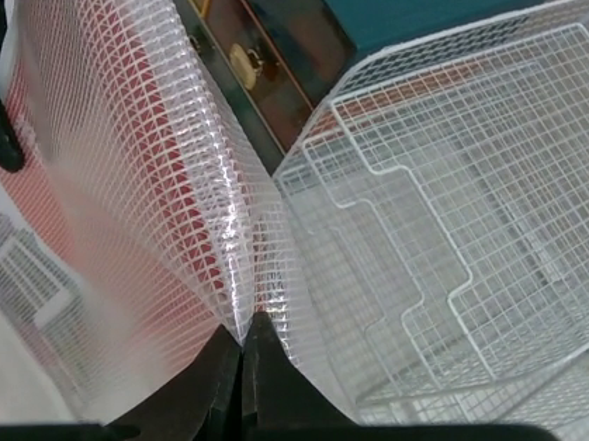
camera proximity the surface at (137, 4) vs the surface at (428, 139): the surface at (137, 4)
measured depth of the surface at (525, 200): 680 millimeters
3D dist the surface at (326, 20) to the surface at (137, 4): 268 millimeters
the surface at (387, 270) camera range: 596 millimeters
3D distance between the surface at (585, 379) and the surface at (428, 139): 327 millimeters
